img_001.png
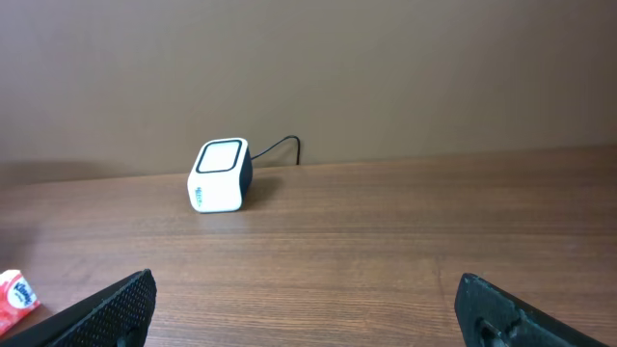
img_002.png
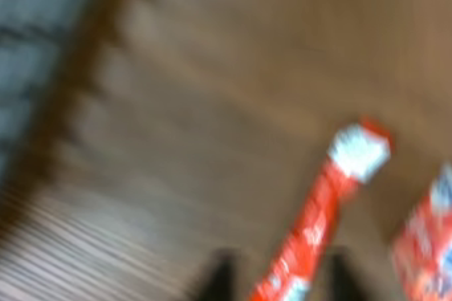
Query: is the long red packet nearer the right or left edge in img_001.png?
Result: Left.
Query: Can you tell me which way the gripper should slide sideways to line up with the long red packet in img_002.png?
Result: Right.
